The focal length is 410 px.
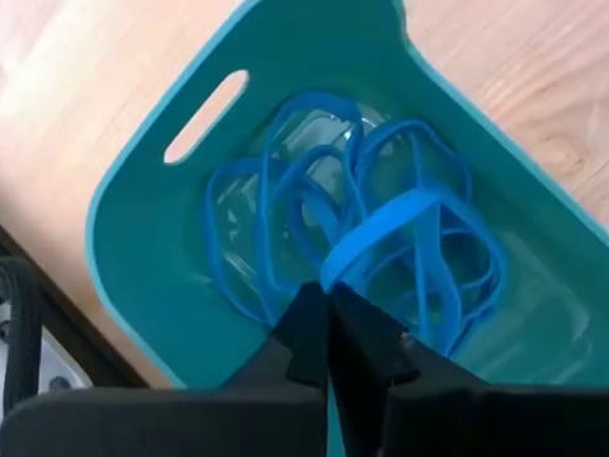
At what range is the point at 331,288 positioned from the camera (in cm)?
9.9

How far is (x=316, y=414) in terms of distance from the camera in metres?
0.04

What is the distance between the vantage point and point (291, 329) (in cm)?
7.5

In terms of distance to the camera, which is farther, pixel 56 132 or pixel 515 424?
pixel 56 132

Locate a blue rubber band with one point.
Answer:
(382, 229)

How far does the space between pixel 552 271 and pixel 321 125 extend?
8.9 cm

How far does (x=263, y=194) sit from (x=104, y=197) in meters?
0.06

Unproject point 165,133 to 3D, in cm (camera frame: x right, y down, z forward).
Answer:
(-3.5, -2.4, 10.2)

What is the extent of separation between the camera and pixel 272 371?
6.0 cm

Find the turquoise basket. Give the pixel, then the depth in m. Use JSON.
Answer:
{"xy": [147, 202], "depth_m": 0.119}

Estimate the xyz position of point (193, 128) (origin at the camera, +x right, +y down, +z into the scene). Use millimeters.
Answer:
(-43, -38, 155)

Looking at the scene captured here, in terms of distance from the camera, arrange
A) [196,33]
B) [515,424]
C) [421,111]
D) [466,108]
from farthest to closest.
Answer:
1. [196,33]
2. [421,111]
3. [466,108]
4. [515,424]

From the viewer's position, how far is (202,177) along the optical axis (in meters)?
0.14

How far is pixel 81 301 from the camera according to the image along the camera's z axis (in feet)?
0.57

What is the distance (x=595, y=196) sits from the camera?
0.456 ft

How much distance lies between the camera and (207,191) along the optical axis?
14.0cm

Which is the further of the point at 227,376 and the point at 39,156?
the point at 39,156

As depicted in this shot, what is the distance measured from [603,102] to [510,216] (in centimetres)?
4.7

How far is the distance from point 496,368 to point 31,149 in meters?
0.20
